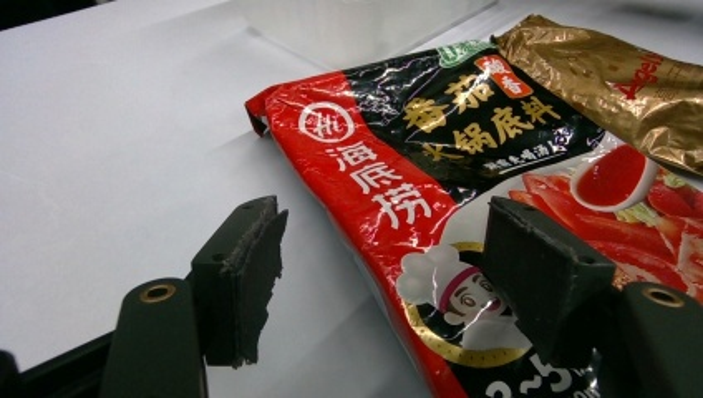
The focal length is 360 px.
Prompt: Not the pixel distance, the real one: how far is the spot at (155, 85) from the spot at (335, 110)? No need to be exact.
Response: about 14 centimetres

Prompt: What's the camera depth reading for the spot at (82, 169)? No need to be exact.
Response: about 19 centimetres

Prompt: The spot at (377, 201) vs the spot at (155, 85): is the first one nearer the camera?
Response: yes

Prompt: Estimate depth: the spot at (566, 262). No need to be exact.
Response: about 7 centimetres

Prompt: Looking at this photo, is the glossy red-and-black plastic sauce packet located at (465, 206) farther from the camera than the spot at (335, 110)?
Response: no

